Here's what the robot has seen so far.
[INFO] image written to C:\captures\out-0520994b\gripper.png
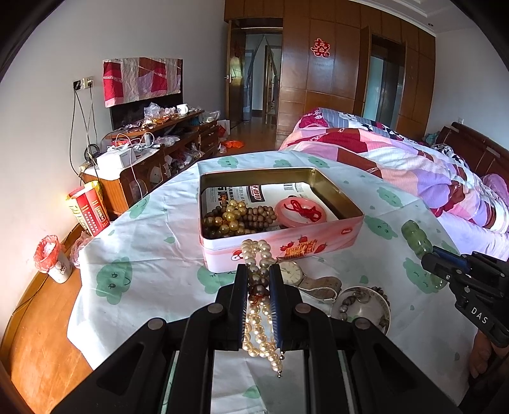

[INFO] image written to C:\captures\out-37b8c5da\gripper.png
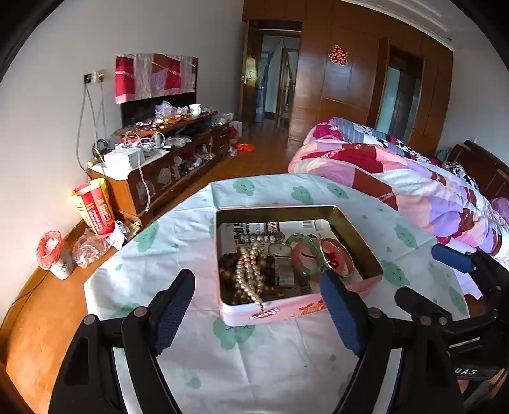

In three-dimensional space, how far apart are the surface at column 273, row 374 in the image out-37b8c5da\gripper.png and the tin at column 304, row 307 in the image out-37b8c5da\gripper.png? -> 7.8 cm
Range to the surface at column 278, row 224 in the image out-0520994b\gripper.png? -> 26.6 cm
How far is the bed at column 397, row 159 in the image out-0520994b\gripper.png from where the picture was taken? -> 63.6 cm
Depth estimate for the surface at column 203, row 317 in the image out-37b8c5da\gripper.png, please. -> 18.6 cm
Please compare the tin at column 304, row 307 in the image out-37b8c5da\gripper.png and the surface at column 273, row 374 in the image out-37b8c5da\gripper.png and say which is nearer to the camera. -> the surface at column 273, row 374 in the image out-37b8c5da\gripper.png
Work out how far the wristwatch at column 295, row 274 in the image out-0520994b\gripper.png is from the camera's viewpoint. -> 19.4 cm
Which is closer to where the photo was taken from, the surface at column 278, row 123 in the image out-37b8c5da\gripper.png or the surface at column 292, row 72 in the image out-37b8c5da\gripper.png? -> the surface at column 292, row 72 in the image out-37b8c5da\gripper.png
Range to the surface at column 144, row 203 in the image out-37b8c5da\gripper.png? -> 105.5 cm
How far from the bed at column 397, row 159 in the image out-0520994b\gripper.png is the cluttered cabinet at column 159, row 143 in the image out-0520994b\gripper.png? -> 137.2 cm
